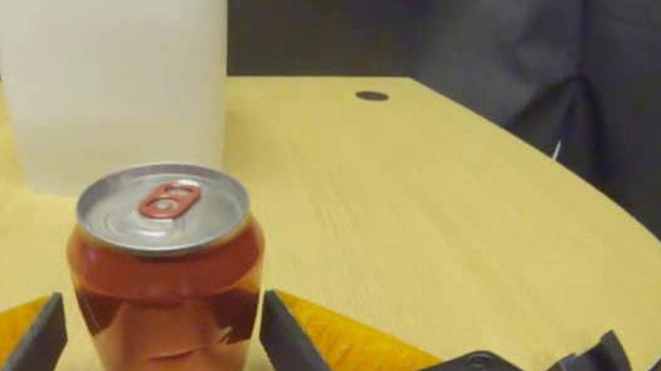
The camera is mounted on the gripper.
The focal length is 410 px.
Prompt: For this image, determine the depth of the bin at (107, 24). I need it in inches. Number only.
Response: 9.1

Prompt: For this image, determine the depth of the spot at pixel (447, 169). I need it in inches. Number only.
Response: 16.8

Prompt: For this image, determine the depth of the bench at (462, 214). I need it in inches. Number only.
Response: 13.5

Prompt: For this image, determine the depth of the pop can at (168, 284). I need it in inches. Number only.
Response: 4.2

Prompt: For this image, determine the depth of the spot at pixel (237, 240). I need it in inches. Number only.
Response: 4.8

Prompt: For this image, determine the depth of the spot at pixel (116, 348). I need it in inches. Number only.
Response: 4.6

